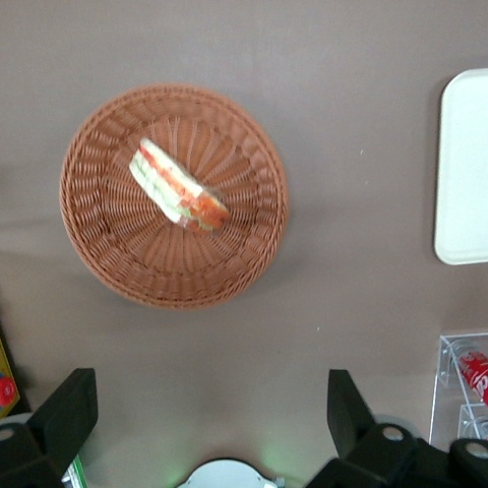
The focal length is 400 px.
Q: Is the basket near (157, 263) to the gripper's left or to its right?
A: Left.
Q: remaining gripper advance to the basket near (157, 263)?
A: 16.2 inches.
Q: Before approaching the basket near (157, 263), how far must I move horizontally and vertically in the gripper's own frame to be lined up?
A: Left: 4.5 inches, down: 1.5 inches.
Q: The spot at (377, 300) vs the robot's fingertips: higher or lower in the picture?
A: Higher.
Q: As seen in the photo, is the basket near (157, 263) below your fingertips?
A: No.
